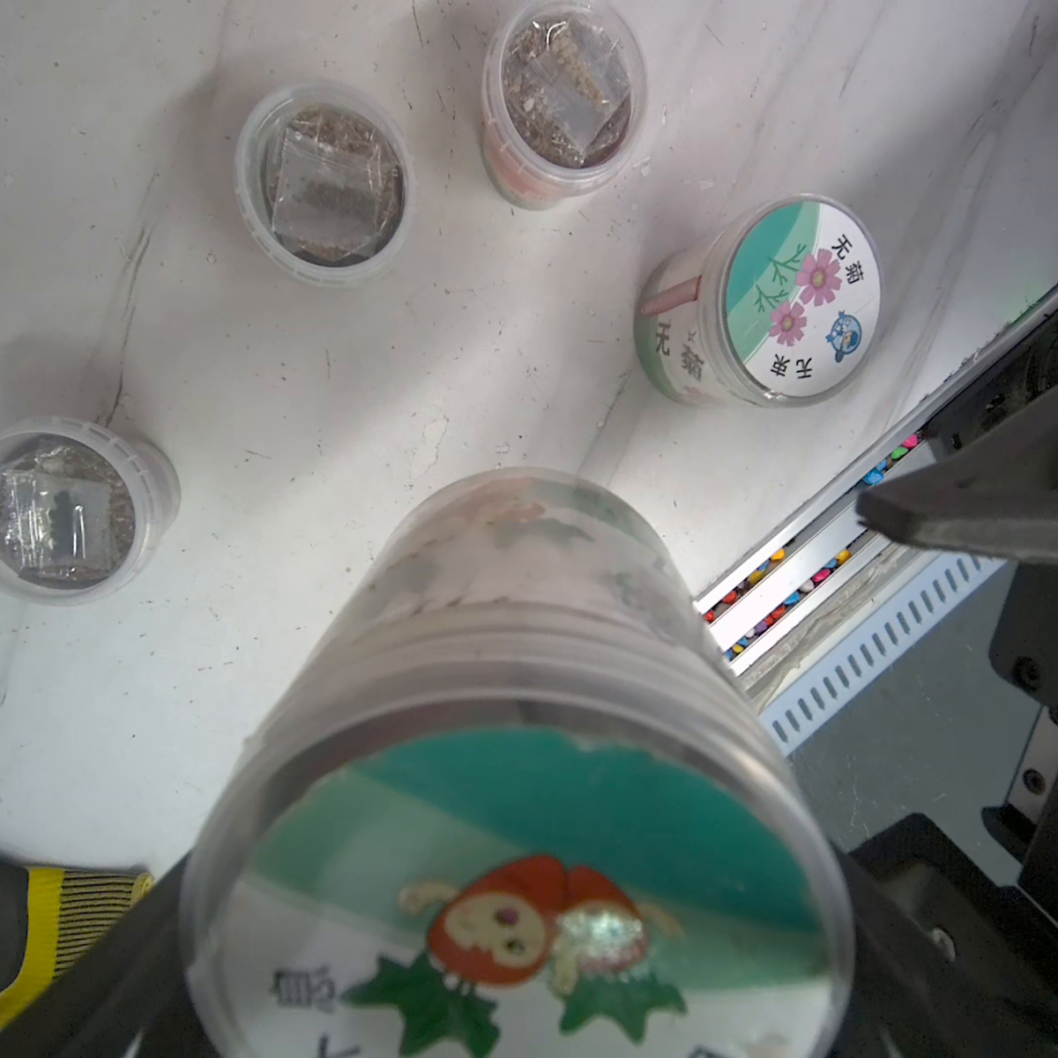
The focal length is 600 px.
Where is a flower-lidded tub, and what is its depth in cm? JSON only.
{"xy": [763, 306], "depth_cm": 25.3}
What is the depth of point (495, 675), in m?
0.063
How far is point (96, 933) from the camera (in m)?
0.311
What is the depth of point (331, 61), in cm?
28.0
